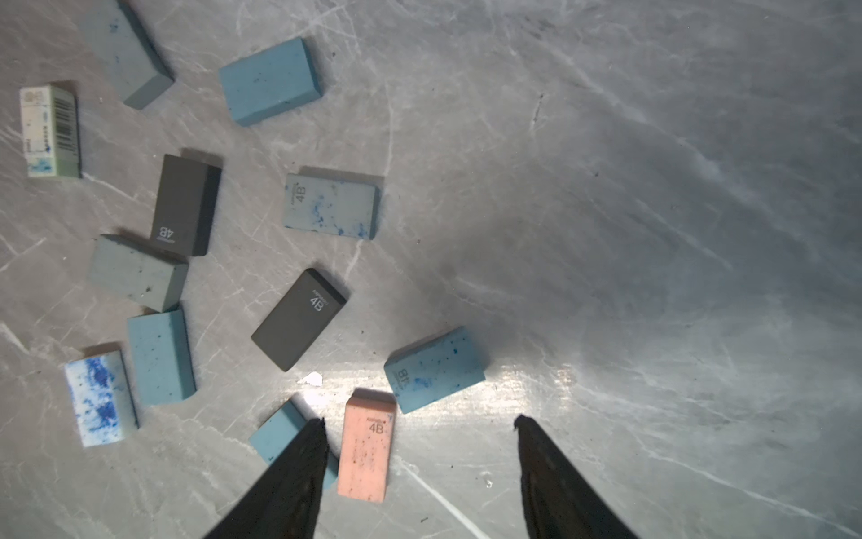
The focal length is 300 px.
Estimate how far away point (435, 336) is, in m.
0.15
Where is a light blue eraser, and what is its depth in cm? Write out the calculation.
Pixel: (270, 81)
Edges: (225, 100), (313, 65)
Span in the image = sqrt((313 - 225)^2 + (100 - 65)^2) = 95 px
Actual span ≈ 4.6 cm
Depth = focal length * actual span / span in the image = 300 * 4.6 / 95 = 14.5 cm
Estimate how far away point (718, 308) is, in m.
0.14
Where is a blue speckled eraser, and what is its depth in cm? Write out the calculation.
Pixel: (103, 407)
Edges: (91, 357), (111, 442)
Span in the image = sqrt((111 - 91)^2 + (442 - 357)^2) = 87 px
Actual span ≈ 4.4 cm
Depth = focal length * actual span / span in the image = 300 * 4.4 / 87 = 15.2 cm
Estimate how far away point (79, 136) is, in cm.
16.4
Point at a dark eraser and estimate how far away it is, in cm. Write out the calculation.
Pixel: (312, 302)
Edges: (268, 356), (328, 282)
Span in the image = sqrt((328 - 268)^2 + (356 - 282)^2) = 95 px
Actual span ≈ 4.7 cm
Depth = focal length * actual span / span in the image = 300 * 4.7 / 95 = 14.8 cm
